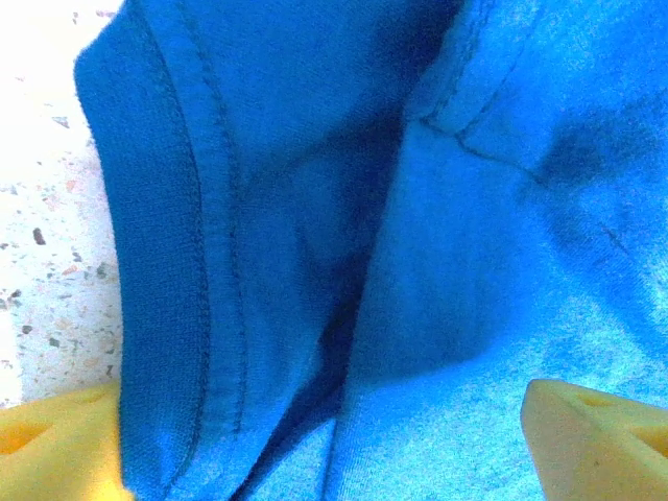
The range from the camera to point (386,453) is 4.0 inches.
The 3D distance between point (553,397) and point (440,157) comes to 2.2 inches.
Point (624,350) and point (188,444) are 4.6 inches apart.
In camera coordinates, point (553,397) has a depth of 3.2 inches.
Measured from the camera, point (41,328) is 3.2 inches away.
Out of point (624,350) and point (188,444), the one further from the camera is point (624,350).
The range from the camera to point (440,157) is 3.5 inches.
